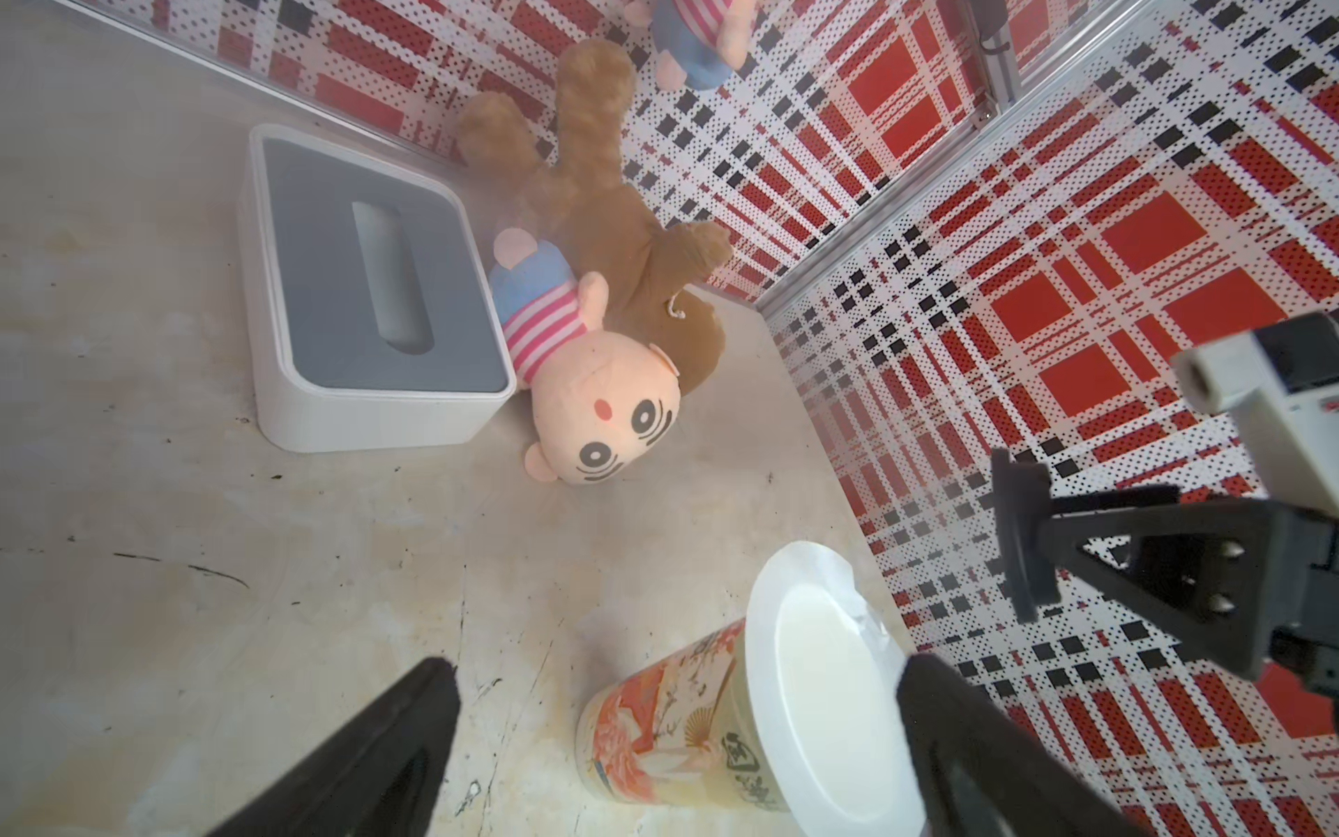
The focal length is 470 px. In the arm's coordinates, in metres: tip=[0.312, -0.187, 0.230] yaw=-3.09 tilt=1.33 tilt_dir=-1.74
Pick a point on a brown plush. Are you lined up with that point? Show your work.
Brown plush: at (574, 201)
Where the gripper would land if it went straight down: (357, 806)
Error right in the image ≈ -0.026 m, ignoring height (the point only appears right of the landing spot because of the viewpoint)
Error up in the image ≈ 0.341 m
Image right, in the arm's axes = (cos(yaw), sin(yaw)) = (cos(-3.09), sin(-3.09)) = (-0.999, -0.052)
Image up, in the arm's axes = (-sin(yaw), cos(yaw)) = (0.052, -0.999)
Move = error right * image right + error up * image up = -0.026 * (-0.999, -0.052) + 0.341 * (0.052, -0.999) = (0.044, -0.339) m
New position = tip + move = (0.312, -0.187) + (0.044, -0.339) = (0.356, -0.526) m
Length of the move = sqrt(0.044^2 + (-0.339)^2) = 0.342 m
Lined up (within 0.02 m)? 0.342 >= 0.02, so no
